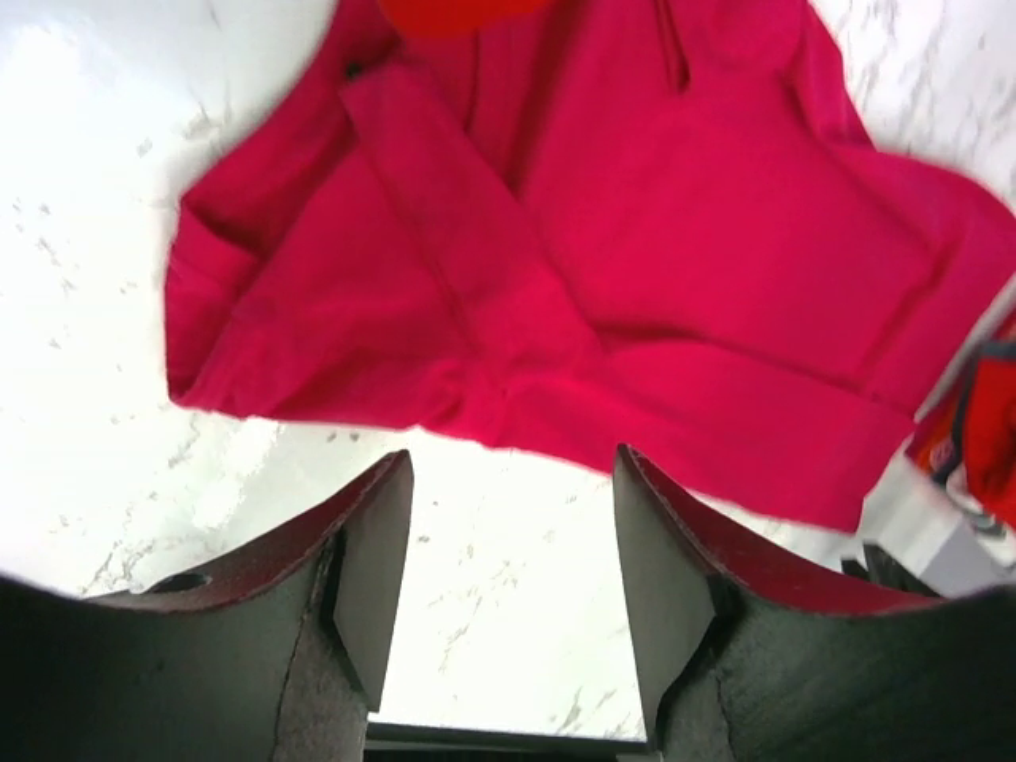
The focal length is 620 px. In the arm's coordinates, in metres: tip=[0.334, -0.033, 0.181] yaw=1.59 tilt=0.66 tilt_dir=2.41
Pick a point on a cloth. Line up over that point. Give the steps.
Cloth: at (573, 229)
Spot straight below the gripper: (344, 296)
Offset right in the picture ≈ 0.122 m
Offset up in the picture ≈ 0.019 m
Picture right, in the arm's axes = (cos(yaw), sin(yaw)) = (cos(1.59), sin(1.59)) = (-0.019, 1.000)
Picture up, in the arm's axes = (-sin(yaw), cos(yaw)) = (-1.000, -0.019)
Move = offset right × picture right + offset up × picture up = 0.122 × (-0.019, 1.000) + 0.019 × (-1.000, -0.019) = (-0.021, 0.122) m
Goal = tip + move = (0.334, -0.033) + (-0.021, 0.122) = (0.313, 0.089) m
Length of the move = √((-0.021)² + 0.122²) = 0.124 m
Lined up to begin with (within 0.02 m)? 0.124 ≥ 0.02, so no
